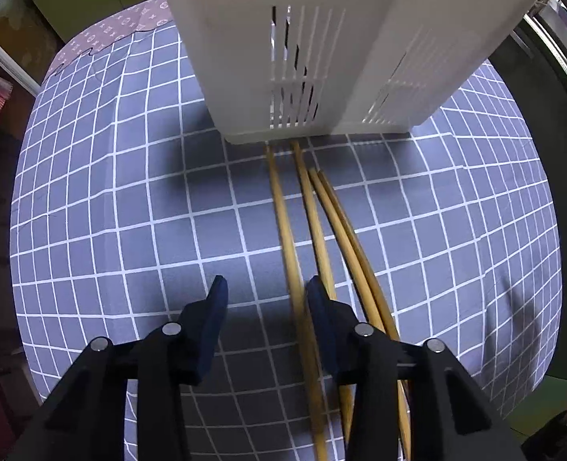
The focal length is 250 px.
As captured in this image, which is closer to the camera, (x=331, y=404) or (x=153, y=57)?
(x=331, y=404)

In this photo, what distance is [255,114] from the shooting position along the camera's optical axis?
11.0cm

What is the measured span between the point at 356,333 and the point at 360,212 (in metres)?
0.081

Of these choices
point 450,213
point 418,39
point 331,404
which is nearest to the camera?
point 418,39

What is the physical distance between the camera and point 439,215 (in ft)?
0.475

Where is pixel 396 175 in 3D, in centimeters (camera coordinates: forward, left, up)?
(14.6, -7.4, 3.5)

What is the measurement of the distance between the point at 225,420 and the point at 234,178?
0.499 ft

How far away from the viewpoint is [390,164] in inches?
5.79

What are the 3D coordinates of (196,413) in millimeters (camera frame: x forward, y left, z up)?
(117, 52, -116)

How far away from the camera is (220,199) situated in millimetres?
138

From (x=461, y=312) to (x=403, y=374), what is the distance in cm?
11.6

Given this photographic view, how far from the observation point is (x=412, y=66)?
0.257ft

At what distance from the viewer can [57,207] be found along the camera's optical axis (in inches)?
5.12

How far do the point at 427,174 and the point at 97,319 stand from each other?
0.804 ft

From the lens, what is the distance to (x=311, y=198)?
0.140 meters

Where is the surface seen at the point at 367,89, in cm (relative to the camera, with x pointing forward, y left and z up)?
(9.7, -4.0, 6.5)

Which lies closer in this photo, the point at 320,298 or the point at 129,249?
the point at 320,298

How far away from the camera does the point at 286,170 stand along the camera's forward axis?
142 millimetres

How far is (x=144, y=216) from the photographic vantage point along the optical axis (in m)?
0.134

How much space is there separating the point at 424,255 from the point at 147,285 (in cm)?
17.2

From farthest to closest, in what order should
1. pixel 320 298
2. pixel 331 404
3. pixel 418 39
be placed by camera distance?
pixel 331 404 > pixel 320 298 > pixel 418 39

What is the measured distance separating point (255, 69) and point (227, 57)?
13 millimetres
